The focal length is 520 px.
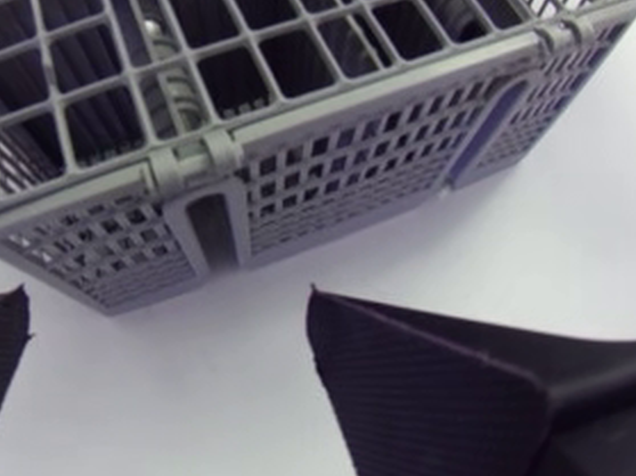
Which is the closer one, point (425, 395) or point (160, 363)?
point (425, 395)

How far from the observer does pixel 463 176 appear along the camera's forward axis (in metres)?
0.217

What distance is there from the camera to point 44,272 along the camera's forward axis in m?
0.136

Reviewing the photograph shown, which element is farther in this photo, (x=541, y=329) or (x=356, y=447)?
(x=541, y=329)

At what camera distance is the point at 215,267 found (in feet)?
0.700

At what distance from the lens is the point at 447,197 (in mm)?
232

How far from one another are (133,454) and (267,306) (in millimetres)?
82

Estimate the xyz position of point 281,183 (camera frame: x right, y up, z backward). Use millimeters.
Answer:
(-10, 15, -145)

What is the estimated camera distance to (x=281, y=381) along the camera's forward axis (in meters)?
0.203

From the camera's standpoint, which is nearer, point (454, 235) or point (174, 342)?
point (174, 342)

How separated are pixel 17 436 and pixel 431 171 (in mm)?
200

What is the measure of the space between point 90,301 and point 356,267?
109 mm

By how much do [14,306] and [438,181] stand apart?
0.164m

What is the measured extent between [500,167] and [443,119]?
94mm

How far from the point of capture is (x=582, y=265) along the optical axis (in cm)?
22.9

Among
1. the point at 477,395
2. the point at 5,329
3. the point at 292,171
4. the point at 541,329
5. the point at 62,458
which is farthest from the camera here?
the point at 541,329

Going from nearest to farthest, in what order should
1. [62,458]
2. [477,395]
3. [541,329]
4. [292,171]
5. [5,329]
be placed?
1. [477,395]
2. [5,329]
3. [292,171]
4. [62,458]
5. [541,329]

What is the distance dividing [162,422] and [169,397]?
0.036 ft

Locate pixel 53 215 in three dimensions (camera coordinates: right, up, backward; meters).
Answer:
(-0.061, 0.004, -0.109)

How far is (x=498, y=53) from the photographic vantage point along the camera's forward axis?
12.9 cm

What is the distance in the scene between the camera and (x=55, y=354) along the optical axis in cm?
19.5

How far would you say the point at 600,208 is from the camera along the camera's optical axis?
24.0 cm

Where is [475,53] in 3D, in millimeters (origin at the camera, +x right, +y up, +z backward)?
(44, 46, -128)
